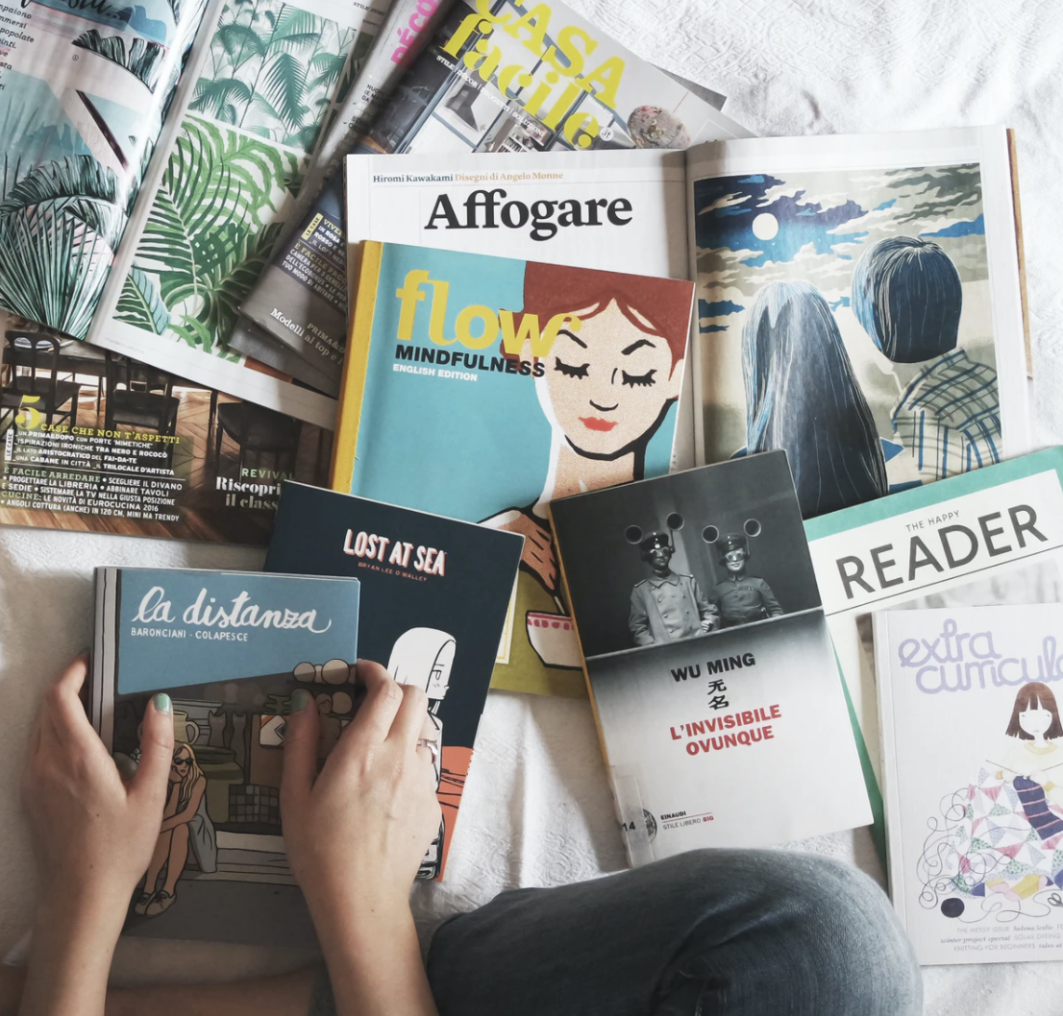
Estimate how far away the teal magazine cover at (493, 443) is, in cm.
68.6
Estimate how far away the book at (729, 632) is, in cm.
67.8
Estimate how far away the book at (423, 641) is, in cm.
66.2
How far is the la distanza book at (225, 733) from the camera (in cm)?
62.7
